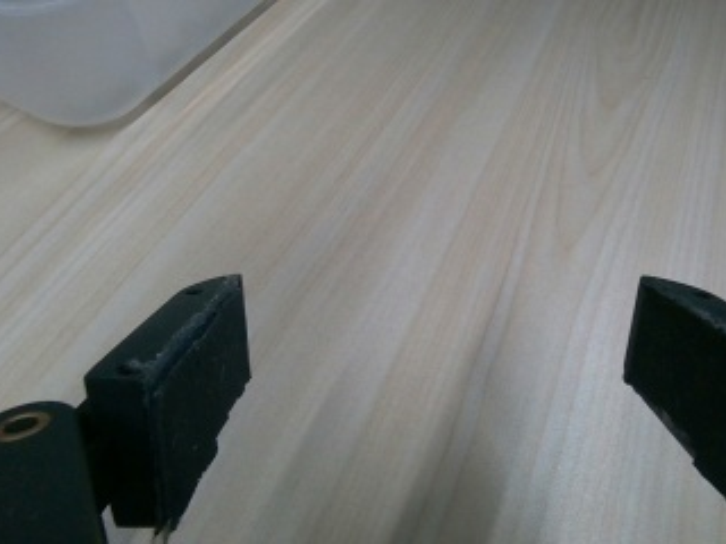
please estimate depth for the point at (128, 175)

17.2 cm

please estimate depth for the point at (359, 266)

15.9 cm

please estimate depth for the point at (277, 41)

21.4 cm

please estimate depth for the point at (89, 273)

15.3 cm

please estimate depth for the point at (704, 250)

17.1 cm

